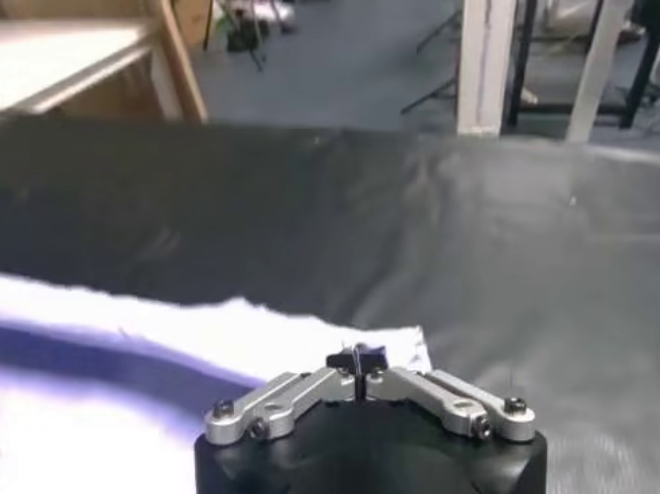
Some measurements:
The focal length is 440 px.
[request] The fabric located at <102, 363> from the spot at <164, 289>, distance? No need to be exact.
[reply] About 0.08 m
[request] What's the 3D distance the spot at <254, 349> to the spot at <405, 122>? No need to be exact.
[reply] About 2.22 m
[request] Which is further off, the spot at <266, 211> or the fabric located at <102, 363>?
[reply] The spot at <266, 211>
